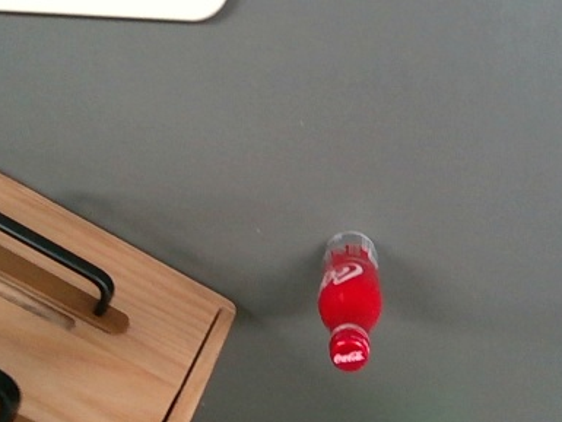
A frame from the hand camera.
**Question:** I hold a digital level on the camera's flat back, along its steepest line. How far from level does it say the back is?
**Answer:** Approx. 19°

